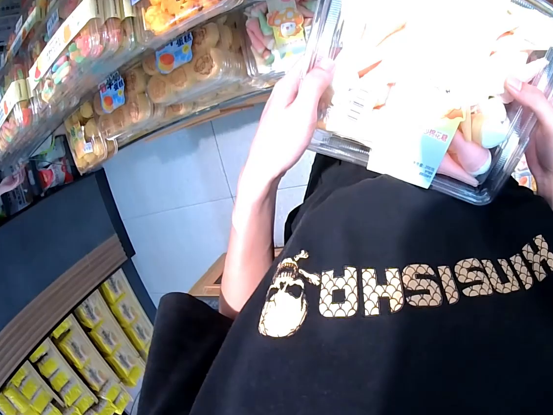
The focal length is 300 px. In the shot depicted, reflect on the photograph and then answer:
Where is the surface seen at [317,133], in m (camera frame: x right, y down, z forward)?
(0.038, -0.073, 0.286)

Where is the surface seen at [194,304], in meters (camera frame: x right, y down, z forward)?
(-0.091, 0.100, 0.300)

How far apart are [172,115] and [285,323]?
2.490 ft

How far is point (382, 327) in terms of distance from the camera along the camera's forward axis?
0.176 metres

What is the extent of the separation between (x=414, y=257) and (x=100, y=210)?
1943mm

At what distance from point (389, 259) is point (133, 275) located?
208.3 centimetres

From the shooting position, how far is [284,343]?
184mm

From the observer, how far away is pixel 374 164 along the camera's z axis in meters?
0.263

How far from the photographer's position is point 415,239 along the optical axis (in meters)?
0.221

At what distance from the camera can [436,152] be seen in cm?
22.9

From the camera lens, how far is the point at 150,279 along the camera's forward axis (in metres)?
2.000

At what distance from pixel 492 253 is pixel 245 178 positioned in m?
0.227

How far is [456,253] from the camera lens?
0.683 ft

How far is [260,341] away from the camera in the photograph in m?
0.193

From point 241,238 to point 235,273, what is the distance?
52 millimetres

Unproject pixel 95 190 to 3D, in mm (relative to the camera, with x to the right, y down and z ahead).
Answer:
(-1154, -130, 1645)

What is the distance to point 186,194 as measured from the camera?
1605 millimetres
